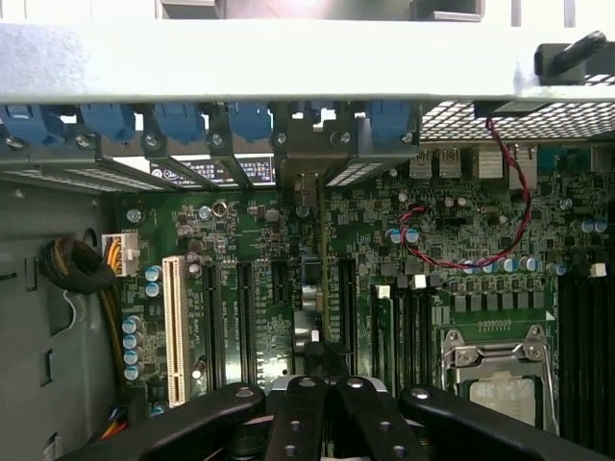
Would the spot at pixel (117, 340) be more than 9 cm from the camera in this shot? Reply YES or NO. YES.
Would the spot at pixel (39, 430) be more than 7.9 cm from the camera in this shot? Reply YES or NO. YES.
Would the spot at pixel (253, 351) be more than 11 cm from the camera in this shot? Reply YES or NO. YES.
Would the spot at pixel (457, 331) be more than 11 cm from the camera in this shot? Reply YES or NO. YES.
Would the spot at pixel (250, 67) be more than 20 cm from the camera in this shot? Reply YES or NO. NO.
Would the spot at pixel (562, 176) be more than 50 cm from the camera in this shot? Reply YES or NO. NO.
